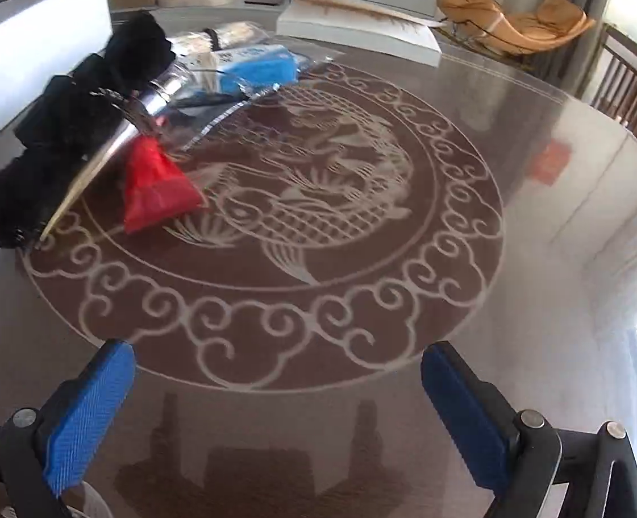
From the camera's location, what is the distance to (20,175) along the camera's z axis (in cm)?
12.6

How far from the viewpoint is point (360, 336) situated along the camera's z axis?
15.4cm

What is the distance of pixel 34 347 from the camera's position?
0.121 metres

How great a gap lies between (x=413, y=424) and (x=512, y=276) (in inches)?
4.31

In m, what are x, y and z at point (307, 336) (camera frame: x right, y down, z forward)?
(-0.005, 0.034, 0.151)

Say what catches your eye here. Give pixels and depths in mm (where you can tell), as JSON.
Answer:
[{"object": "flat white board", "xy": [361, 24], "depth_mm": 350}, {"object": "red pouch", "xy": [156, 189], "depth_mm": 159}, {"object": "blue pack", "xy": [258, 63], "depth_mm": 219}, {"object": "clear-wrapped package", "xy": [213, 38]}]

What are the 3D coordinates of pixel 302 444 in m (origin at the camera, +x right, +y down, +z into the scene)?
(-0.004, 0.073, 0.123)

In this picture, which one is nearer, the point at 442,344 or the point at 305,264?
the point at 442,344

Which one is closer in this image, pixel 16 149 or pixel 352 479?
pixel 352 479

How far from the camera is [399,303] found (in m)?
0.167

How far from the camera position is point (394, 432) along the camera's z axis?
131mm

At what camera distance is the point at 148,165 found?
16.3 centimetres

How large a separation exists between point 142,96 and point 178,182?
0.181 feet

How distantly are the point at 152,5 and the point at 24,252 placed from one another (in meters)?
2.868

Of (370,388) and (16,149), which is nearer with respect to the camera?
(370,388)

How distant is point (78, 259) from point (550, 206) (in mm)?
327

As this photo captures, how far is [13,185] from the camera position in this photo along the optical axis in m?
0.123

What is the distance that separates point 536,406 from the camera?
5.60 inches
